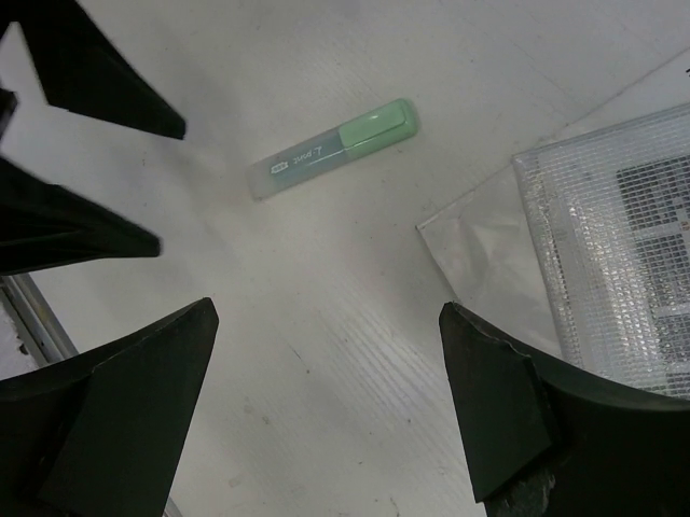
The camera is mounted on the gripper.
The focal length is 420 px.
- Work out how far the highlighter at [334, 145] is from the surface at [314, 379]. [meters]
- 0.152 metres.
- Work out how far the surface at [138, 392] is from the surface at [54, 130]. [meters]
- 0.373 metres.
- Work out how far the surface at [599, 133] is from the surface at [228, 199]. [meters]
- 0.238 metres.
